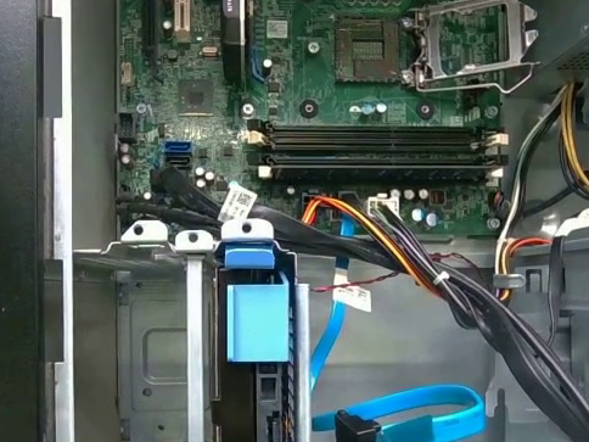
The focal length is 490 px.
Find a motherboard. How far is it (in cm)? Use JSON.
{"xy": [276, 90], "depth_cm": 30.3}
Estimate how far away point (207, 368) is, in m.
0.166
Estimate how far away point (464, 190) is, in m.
0.308
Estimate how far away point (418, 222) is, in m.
0.305
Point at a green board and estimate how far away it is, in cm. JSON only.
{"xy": [298, 32], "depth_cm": 30.6}
